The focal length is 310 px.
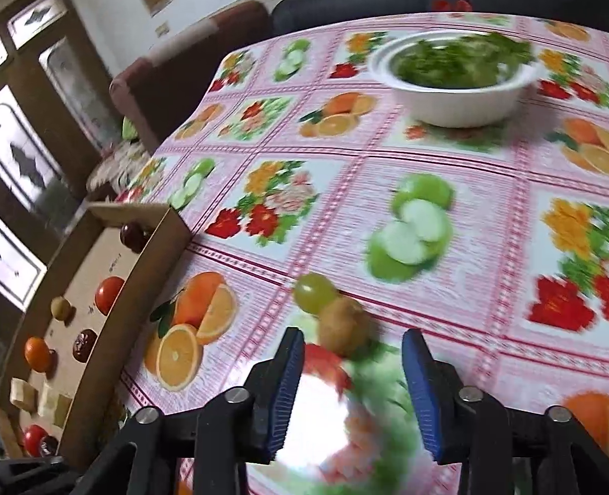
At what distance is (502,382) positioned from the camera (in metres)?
0.109

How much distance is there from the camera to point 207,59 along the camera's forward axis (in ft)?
4.135

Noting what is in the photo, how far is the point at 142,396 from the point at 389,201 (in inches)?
8.64

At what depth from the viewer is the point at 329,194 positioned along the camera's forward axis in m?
0.226

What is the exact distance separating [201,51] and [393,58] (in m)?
1.377

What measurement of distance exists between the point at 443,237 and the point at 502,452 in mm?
137

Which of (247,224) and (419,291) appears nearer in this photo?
(419,291)

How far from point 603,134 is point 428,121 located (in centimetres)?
16.7

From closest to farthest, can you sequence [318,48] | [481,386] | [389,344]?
[481,386], [389,344], [318,48]

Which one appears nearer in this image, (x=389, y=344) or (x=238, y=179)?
(x=389, y=344)

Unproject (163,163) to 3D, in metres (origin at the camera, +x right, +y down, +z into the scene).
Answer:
(-0.201, -0.118, 0.396)

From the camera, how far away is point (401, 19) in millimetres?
323

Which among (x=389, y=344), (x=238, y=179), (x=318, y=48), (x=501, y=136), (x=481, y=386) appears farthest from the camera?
(x=318, y=48)

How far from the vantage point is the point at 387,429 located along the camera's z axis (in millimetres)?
119

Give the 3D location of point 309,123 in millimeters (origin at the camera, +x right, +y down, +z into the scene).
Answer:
(2, -129, 307)

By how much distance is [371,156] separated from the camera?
0.774ft

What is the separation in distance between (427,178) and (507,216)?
63mm

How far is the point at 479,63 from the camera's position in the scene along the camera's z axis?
183 millimetres

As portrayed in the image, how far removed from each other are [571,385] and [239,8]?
1941mm

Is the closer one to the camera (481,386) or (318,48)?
(481,386)

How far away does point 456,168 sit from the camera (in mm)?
195

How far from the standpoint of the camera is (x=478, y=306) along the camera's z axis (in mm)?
136

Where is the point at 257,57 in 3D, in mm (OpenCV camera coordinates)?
(-87, -305, 433)
